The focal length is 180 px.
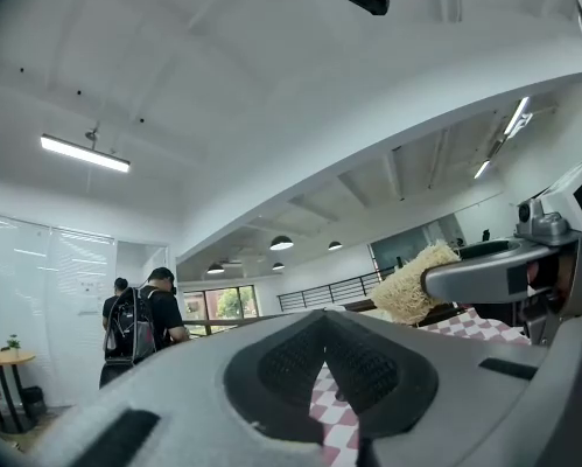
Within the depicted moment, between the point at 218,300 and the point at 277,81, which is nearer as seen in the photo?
the point at 277,81

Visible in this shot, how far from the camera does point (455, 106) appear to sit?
0.815 m

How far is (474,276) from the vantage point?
8.1 cm

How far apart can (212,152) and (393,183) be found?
17.158ft

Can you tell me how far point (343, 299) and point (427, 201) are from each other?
209.03 inches

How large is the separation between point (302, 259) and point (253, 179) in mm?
6378

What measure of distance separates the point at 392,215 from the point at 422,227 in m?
1.288

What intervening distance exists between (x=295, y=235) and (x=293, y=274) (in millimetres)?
2015

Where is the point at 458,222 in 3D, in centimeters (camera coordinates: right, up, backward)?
(615.4, 34.3, -475.8)

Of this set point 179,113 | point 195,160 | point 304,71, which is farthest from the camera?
point 195,160

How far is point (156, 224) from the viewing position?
3.040 metres

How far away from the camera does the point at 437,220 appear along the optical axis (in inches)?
206.59

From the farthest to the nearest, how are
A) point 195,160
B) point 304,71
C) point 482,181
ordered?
point 482,181 > point 195,160 > point 304,71

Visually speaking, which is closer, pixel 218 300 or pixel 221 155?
pixel 221 155

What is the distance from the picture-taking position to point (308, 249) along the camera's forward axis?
797.3 cm

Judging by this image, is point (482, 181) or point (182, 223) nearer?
point (182, 223)

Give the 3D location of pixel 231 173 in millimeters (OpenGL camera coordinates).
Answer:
(-855, 834, -2406)

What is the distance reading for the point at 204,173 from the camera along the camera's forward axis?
293.6 centimetres

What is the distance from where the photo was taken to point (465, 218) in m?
4.593

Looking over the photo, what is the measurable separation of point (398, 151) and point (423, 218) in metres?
3.453

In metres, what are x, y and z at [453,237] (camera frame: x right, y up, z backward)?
(5.909, -0.230, -4.867)

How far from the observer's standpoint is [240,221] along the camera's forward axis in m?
2.251

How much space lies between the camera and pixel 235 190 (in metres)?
2.282
